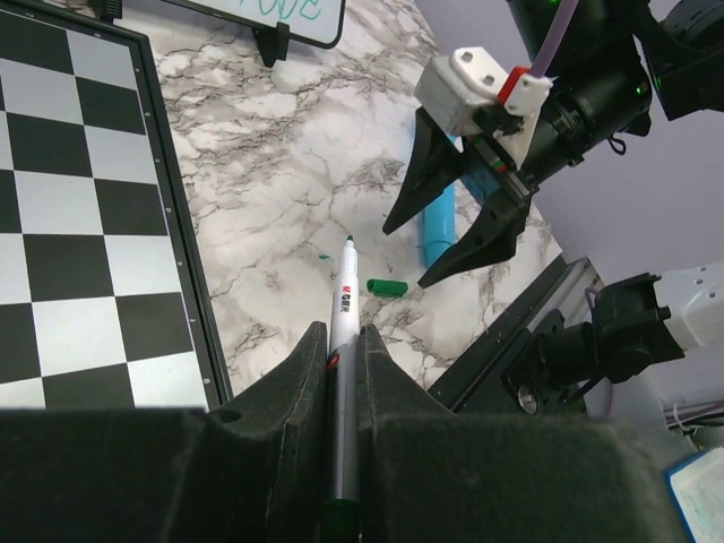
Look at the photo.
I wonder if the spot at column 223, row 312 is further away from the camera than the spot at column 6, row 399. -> Yes
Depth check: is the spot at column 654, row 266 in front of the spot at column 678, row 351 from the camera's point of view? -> No
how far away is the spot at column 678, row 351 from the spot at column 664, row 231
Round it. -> 13 in
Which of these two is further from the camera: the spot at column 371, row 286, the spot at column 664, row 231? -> The spot at column 664, row 231
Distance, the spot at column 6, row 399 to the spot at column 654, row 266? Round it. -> 32 in
